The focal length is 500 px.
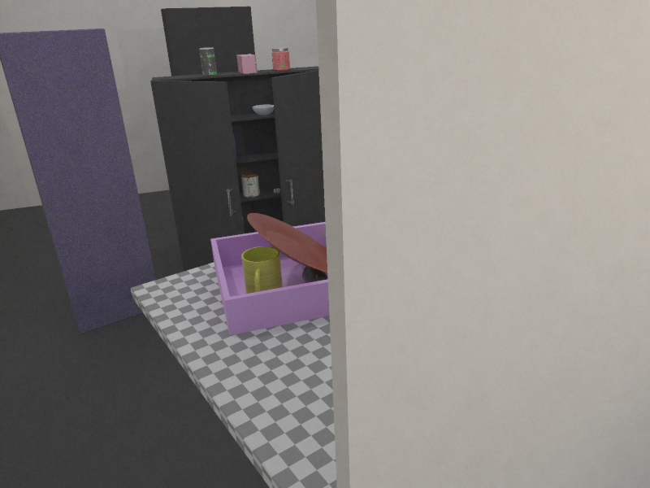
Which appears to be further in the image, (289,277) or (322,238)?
(322,238)

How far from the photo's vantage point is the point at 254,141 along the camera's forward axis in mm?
2656

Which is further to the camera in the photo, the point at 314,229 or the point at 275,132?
the point at 275,132

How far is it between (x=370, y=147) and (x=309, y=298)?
0.655 meters

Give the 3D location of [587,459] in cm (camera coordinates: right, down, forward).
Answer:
(41.3, 33.9, 78.4)

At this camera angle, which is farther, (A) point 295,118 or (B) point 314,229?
(A) point 295,118

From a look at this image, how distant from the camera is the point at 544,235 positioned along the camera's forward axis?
48.8 centimetres

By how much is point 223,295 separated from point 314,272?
8.13 inches

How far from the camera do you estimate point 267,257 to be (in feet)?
3.478

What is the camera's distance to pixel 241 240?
3.870 ft

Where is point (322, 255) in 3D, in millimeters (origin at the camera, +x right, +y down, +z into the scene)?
(-6, 27, 1129)

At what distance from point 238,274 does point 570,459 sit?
0.744 m

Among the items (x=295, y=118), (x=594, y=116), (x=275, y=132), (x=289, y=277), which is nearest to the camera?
(x=594, y=116)

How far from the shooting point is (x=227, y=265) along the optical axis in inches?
46.99

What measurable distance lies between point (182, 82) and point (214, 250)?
133.9 cm

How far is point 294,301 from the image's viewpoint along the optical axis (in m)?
0.947

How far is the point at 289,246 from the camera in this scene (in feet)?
3.515

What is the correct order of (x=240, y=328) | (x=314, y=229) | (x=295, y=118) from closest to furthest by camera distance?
(x=240, y=328), (x=314, y=229), (x=295, y=118)

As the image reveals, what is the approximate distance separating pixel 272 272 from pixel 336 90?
73.0cm

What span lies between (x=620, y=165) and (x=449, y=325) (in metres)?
0.275

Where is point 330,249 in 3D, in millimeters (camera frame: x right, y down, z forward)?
(4, 4, 351)

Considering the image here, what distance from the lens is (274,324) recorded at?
95.3 centimetres

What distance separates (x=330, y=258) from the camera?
0.355 m
